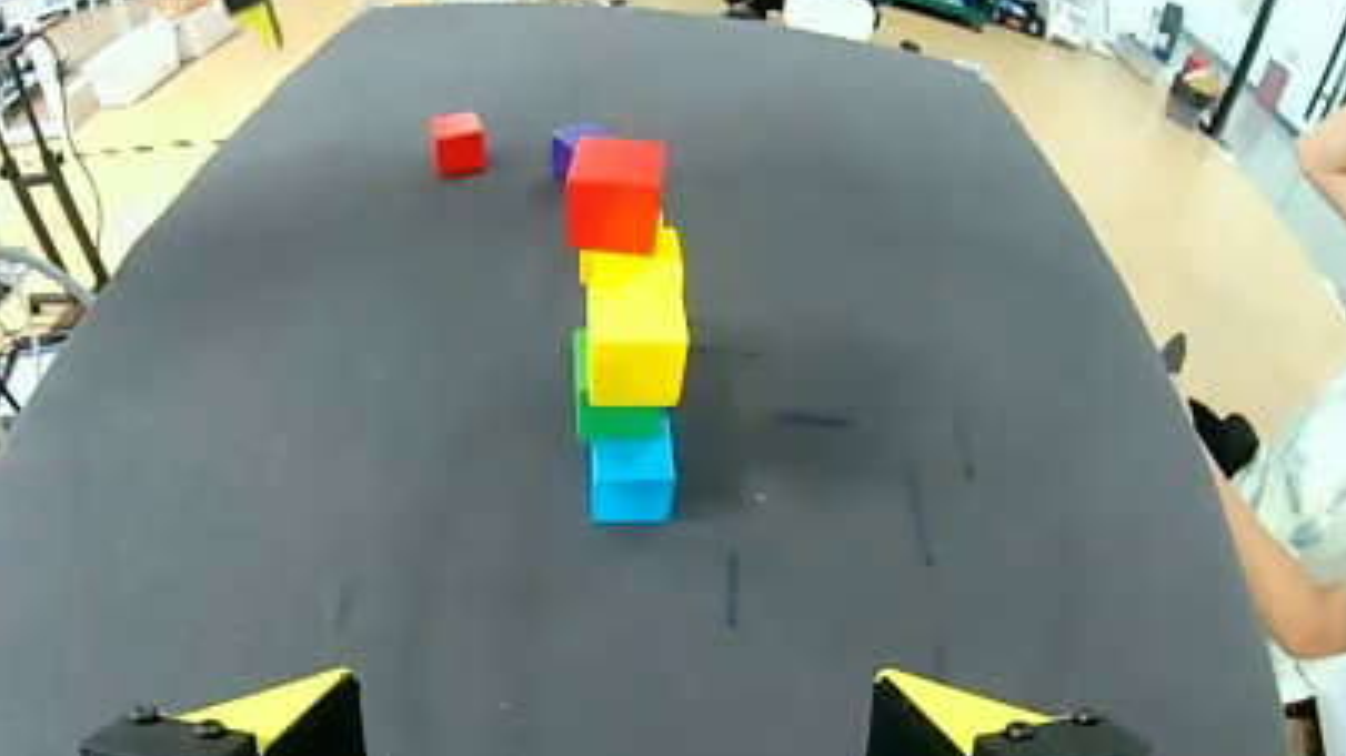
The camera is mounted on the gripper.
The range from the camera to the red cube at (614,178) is 216 millimetres.
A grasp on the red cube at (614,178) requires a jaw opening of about 30 millimetres.
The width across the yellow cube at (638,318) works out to 30 millimetres.
